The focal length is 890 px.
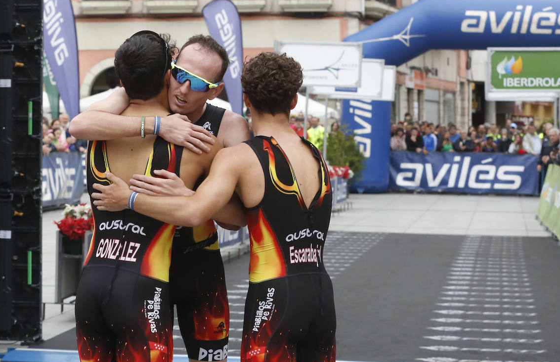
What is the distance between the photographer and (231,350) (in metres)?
6.79

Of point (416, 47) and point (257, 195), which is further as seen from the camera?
point (416, 47)

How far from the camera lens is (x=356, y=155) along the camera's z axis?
2137 centimetres

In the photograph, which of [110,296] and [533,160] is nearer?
[110,296]

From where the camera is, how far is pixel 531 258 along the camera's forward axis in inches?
494

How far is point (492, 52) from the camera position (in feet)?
58.4

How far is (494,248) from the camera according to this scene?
13.5 meters

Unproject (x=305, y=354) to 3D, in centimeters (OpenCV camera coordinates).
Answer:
(10, 66, 338)

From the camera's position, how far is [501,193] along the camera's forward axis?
23788 mm

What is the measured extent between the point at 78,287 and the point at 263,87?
1.03 metres

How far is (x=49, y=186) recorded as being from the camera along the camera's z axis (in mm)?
17443

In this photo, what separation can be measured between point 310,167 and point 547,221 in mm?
13550

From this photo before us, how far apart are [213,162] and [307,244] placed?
1.55ft

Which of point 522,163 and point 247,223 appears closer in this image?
point 247,223

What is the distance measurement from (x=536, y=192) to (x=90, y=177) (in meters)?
21.5

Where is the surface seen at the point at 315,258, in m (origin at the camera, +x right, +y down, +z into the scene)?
(0.13, 0.30, 3.38)

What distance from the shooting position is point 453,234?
15268 mm

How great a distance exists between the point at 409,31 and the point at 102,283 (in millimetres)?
17432

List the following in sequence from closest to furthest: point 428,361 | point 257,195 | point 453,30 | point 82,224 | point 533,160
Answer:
point 257,195 → point 428,361 → point 82,224 → point 453,30 → point 533,160

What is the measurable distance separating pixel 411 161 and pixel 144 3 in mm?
12528

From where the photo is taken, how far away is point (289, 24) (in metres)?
30.7

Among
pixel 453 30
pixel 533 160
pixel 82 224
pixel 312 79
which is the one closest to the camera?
pixel 82 224

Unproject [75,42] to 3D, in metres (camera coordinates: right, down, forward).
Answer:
(-2.80, -1.89, 12.15)
